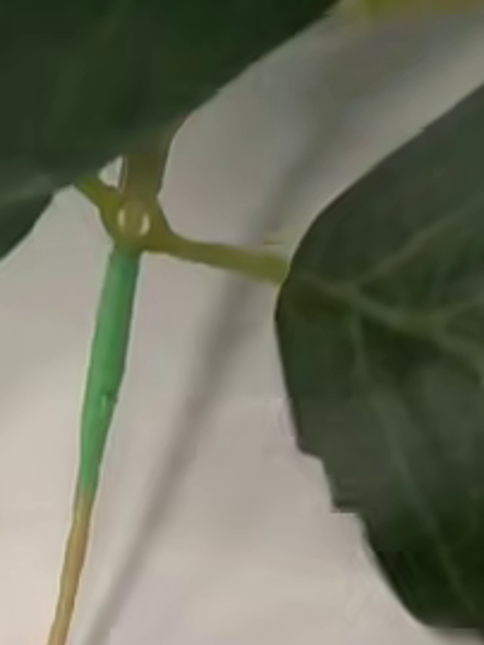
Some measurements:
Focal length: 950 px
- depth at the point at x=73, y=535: 155 mm
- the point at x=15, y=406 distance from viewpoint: 140 mm
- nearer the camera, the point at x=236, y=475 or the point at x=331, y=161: the point at x=331, y=161
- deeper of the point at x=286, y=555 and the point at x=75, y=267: the point at x=286, y=555
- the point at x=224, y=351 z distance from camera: 128 mm
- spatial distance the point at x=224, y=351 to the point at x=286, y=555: 40 mm
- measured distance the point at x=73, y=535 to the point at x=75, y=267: 52 mm
